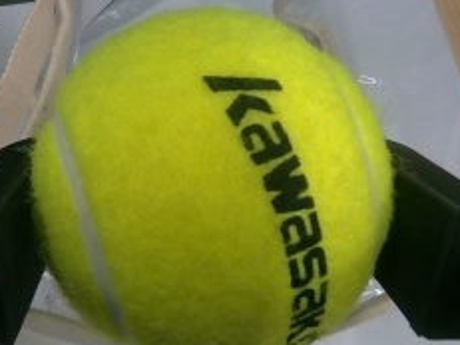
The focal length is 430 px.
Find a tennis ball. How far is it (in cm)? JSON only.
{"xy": [212, 168], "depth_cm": 6.0}
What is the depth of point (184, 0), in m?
0.368
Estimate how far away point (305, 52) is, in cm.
7.5
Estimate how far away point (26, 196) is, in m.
0.082
